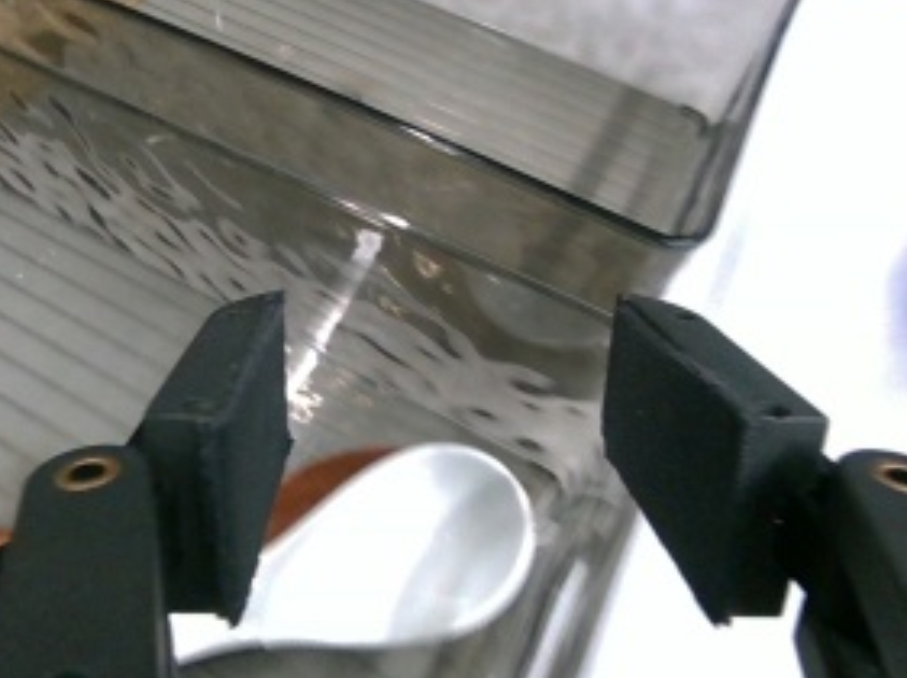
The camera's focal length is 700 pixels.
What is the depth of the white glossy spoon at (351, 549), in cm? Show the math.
Actual size ≈ 3.7 cm
Edge pixels: (347, 482), (359, 646)
Size in the image = √((359 - 347)² + (646 - 482)²) = 164 px
Distance = focal length × actual size / size in the image = 700 × 3.7 / 164 = 15.8 cm
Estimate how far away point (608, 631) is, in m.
0.180
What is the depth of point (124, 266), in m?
0.229
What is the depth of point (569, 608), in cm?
18.2
